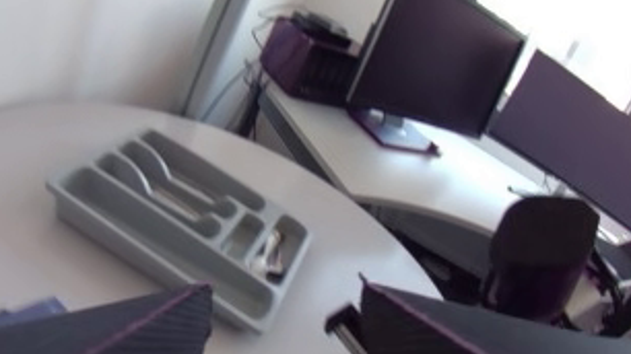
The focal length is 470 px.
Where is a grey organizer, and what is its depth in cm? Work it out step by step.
Position in the image: (141, 198)
Edges: (91, 164), (287, 286)
Apparent span = sqrt((287 - 91)^2 + (286 - 164)^2) = 231 px
Actual span: about 34.3 cm
Distance from the camera = focal length * actual span / apparent span = 470 * 34.3 / 231 = 69.8 cm
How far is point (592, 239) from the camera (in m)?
0.208
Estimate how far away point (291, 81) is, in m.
1.424
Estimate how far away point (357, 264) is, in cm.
83.6
